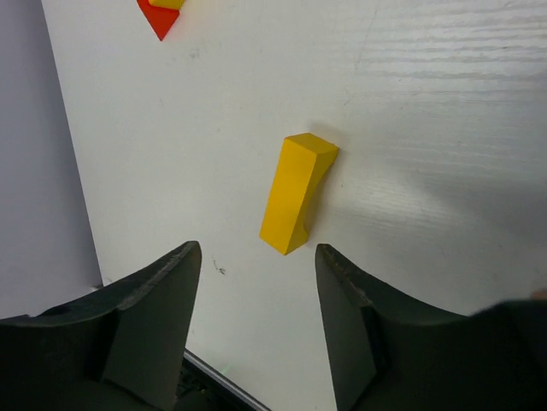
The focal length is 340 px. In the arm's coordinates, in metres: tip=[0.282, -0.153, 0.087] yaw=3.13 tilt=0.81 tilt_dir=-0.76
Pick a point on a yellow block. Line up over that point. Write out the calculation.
Yellow block: pixel (306, 157)
Where the gripper would land: (345, 198)
Gap right in the image ~ -0.015 m
Gap up in the image ~ 0.028 m
Image right, in the arm's axes = (cos(yaw), sin(yaw)) = (cos(3.13), sin(3.13)) = (-1.000, 0.012)
Image up, in the arm's axes = (-sin(yaw), cos(yaw)) = (-0.012, -1.000)
Move = gap right * image right + gap up * image up = -0.015 * (-1.000, 0.012) + 0.028 * (-0.012, -1.000) = (0.015, -0.028) m
Target = tip + move = (0.282, -0.153) + (0.015, -0.028) = (0.297, -0.181) m
Length of the move = sqrt(0.015**2 + (-0.028)**2) = 0.032 m
Already lined up (within 0.02 m)? 0.032 >= 0.02, so no
